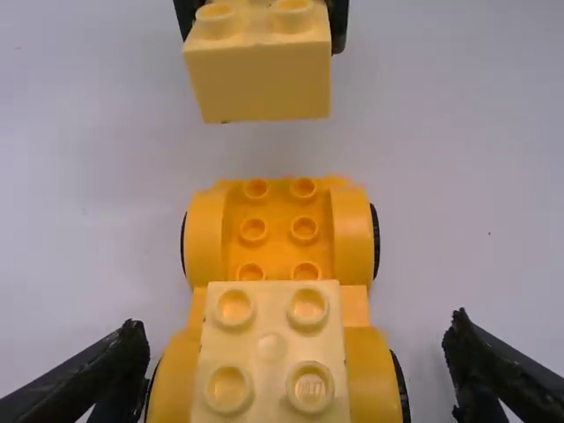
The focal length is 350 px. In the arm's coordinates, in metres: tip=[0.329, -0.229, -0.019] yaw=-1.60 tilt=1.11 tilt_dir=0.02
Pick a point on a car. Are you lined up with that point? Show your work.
Car: at (278, 220)
Where the gripper would land, going straight down: (291, 339)
Gap right in the image ~ -0.003 m
Gap up in the image ~ 0.036 m
Image right, in the arm's axes = (cos(yaw), sin(yaw)) = (cos(-1.60), sin(-1.60)) = (-0.029, -1.000)
Image up, in the arm's axes = (-sin(yaw), cos(yaw)) = (1.000, -0.029)
Move = gap right * image right + gap up * image up = -0.003 * (-0.029, -1.000) + 0.036 * (1.000, -0.029) = (0.036, 0.002) m
New position = tip + move = (0.329, -0.229) + (0.036, 0.002) = (0.365, -0.227) m
Length of the move = sqrt(0.036**2 + 0.002**2) = 0.036 m
Lined up (within 0.02 m)? 0.036 >= 0.02, so no
